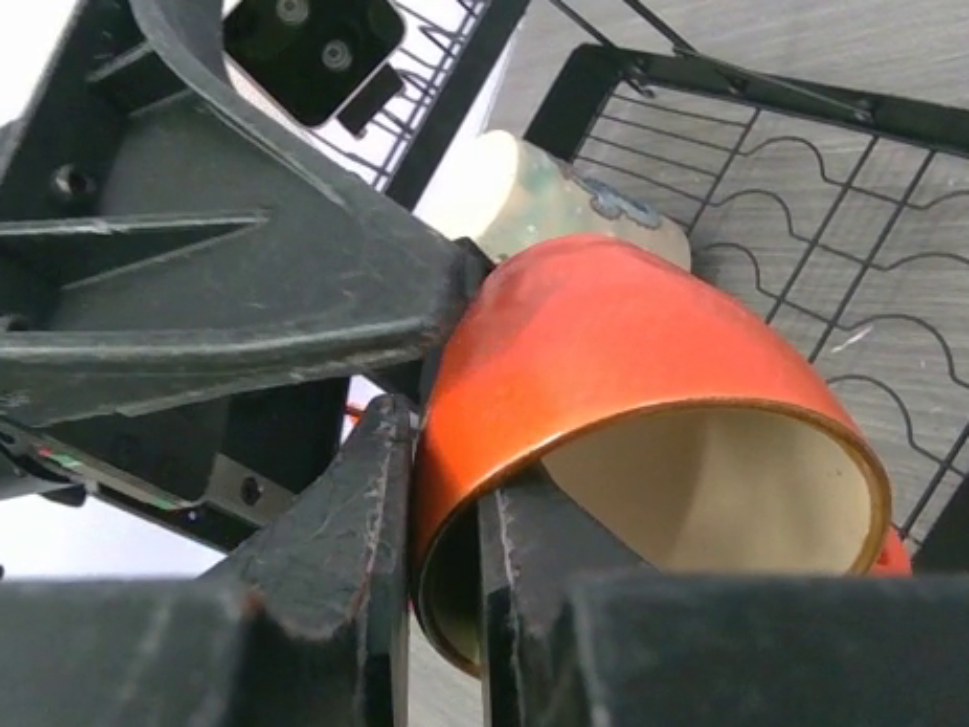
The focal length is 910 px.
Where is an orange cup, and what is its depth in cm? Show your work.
Pixel: (622, 382)
Opposite edges: (416, 482), (821, 377)
Span in the image = √((821 - 416)² + (482 - 377)²) = 418 px
True span ≈ 5.2 cm
Depth = focal length × true span / span in the image = 910 × 5.2 / 418 = 11.3 cm
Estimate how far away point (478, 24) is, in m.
0.392
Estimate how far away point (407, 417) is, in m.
0.138
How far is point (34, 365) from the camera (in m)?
0.123
